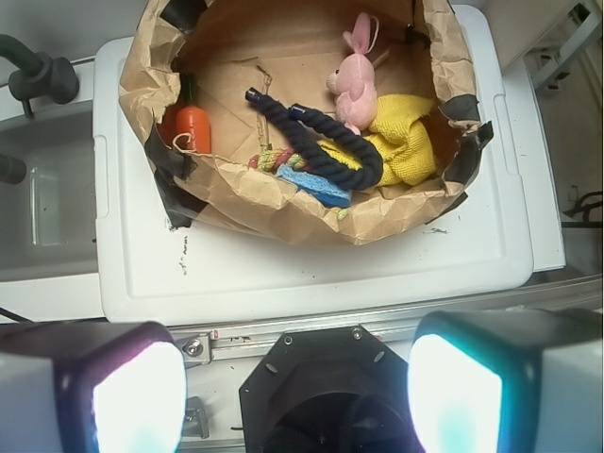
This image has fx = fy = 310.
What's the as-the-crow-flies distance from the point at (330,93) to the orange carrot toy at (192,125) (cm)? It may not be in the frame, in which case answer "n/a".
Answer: 13.9
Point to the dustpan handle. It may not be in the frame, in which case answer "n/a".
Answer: n/a
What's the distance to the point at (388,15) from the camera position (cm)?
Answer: 28.7
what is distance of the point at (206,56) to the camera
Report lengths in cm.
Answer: 30.8
